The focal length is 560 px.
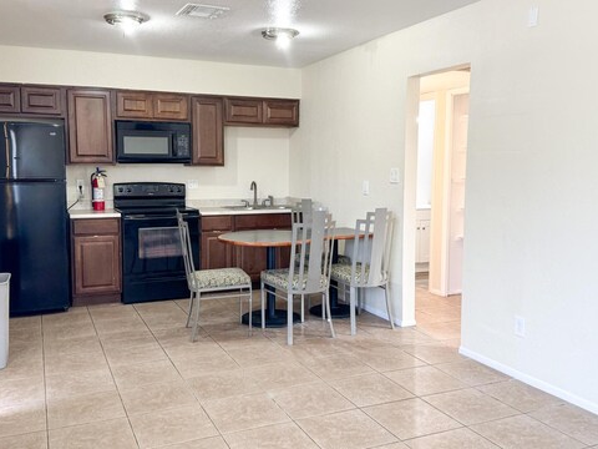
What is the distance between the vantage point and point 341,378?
3.49 metres

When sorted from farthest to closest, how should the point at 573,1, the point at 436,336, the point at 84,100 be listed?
the point at 84,100
the point at 436,336
the point at 573,1

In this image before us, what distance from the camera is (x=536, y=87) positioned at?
3313 millimetres

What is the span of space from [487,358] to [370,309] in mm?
1460

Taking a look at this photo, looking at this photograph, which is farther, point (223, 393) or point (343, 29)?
point (343, 29)

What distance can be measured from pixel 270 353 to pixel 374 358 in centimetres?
72

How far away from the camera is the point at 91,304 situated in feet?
17.1

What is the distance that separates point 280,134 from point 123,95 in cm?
189

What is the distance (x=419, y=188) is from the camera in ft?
23.3

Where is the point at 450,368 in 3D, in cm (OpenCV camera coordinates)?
(99, 94, 370)

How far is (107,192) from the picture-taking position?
5.66m

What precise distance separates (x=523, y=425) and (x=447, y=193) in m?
3.08

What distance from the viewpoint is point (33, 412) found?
2.93 metres

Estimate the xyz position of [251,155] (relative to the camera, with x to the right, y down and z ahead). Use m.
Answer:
(-0.55, -0.80, 6.37)

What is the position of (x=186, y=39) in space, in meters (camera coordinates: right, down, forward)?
(-0.98, -1.61, 4.79)

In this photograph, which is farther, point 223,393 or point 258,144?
point 258,144

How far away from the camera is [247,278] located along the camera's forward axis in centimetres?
435

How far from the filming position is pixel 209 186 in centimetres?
618

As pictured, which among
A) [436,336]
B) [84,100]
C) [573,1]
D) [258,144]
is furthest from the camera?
[258,144]

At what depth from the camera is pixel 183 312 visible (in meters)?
5.02

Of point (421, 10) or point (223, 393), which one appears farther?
point (421, 10)

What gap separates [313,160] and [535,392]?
3.36 metres

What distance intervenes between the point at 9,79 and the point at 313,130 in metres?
3.00
